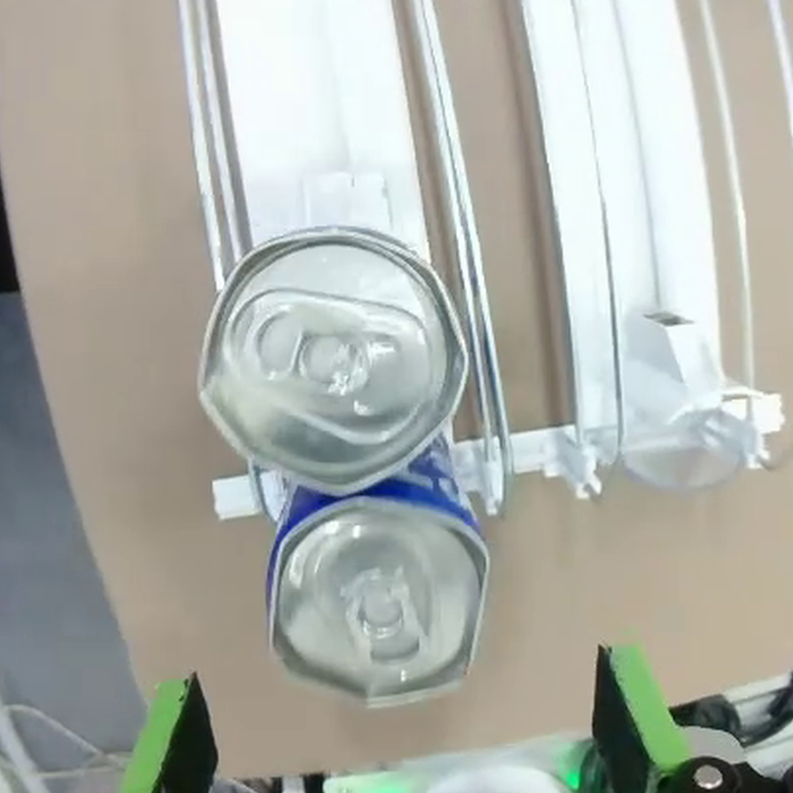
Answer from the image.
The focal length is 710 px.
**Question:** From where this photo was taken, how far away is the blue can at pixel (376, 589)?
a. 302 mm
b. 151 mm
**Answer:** b

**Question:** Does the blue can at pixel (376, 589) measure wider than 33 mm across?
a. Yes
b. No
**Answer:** a

